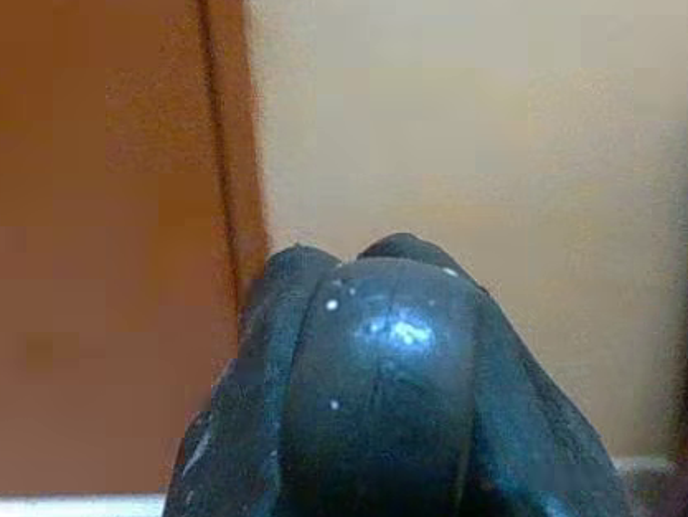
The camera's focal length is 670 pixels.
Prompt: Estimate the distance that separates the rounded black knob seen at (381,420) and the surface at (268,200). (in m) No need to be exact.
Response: 0.61 m

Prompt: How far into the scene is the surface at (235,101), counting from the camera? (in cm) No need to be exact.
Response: 59 cm

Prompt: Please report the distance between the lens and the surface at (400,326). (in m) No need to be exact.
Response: 0.06 m

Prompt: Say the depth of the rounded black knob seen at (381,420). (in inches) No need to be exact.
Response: 2 in

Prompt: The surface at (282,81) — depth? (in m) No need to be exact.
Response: 0.59 m

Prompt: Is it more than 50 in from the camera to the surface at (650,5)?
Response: no

